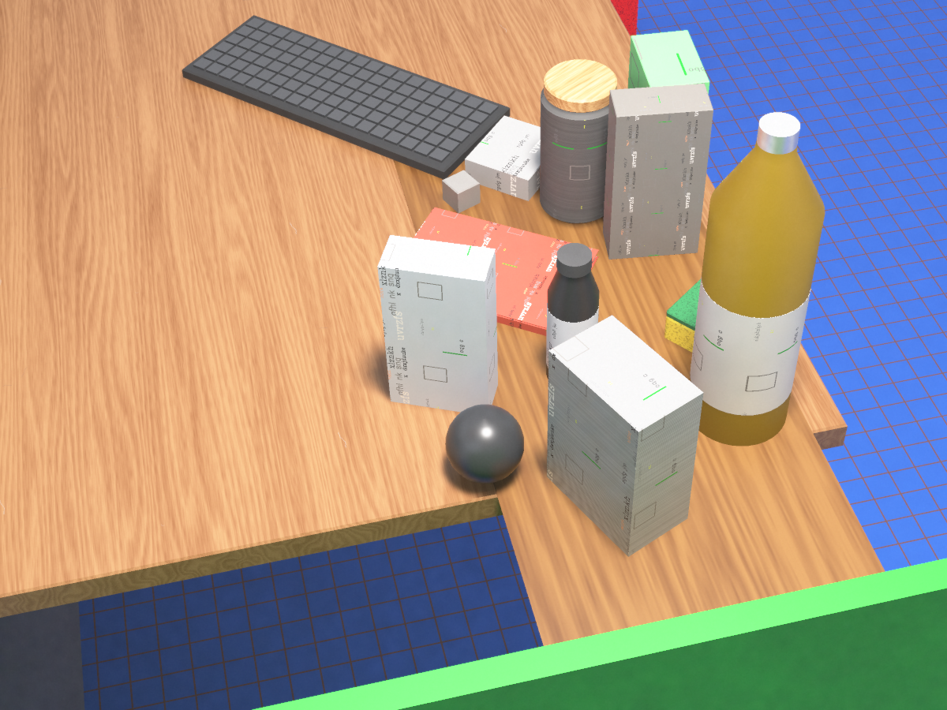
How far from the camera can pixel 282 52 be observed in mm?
1681

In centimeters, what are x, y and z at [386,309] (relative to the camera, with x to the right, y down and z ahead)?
(-7.3, -3.8, 123.7)

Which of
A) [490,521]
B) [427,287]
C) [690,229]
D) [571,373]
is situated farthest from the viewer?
[490,521]

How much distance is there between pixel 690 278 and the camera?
142.4 centimetres

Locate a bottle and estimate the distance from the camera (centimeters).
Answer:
[756, 287], 114.1 centimeters

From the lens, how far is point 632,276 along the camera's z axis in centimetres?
142.8

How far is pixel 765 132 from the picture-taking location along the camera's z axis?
1.076 metres

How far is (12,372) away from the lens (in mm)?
1359

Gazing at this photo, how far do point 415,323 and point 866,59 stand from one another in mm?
2185

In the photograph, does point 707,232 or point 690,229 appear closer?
point 707,232

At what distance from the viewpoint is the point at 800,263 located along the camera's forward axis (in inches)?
44.53

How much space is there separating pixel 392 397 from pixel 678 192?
0.336 metres

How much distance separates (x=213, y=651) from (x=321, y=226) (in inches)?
35.24

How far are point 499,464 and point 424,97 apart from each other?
55.2 centimetres

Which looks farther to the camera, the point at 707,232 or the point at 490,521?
the point at 490,521

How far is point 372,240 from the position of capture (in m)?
1.476

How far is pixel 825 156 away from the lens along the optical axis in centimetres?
291.7

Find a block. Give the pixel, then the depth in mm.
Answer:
(461, 191), 1483 mm

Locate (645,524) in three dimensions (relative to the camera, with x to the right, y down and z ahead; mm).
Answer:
(137, 135, 1178)
